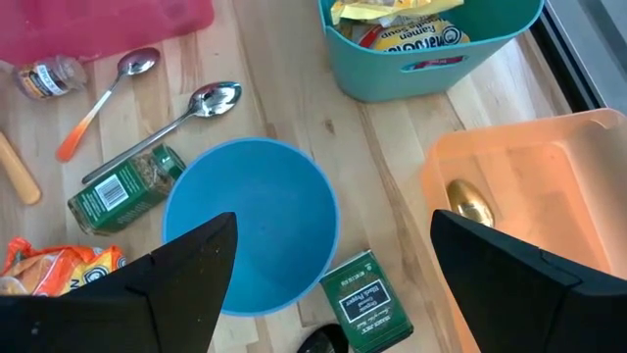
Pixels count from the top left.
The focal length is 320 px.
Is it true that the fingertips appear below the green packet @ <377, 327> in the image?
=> No.
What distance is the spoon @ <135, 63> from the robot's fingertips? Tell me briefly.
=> Estimated at 37.9 cm.
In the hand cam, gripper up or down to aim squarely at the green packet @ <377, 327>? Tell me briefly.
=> The answer is down.
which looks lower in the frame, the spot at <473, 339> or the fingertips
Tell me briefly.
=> In the frame, the spot at <473, 339> appears lower than the fingertips.
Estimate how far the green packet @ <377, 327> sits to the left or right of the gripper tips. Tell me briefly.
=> For the green packet @ <377, 327>: 4.8 cm right.
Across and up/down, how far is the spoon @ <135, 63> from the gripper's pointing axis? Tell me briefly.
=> Shift 22.1 cm left and 4.7 cm up.
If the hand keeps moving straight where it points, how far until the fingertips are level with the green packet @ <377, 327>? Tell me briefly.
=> 12.4 cm or so.
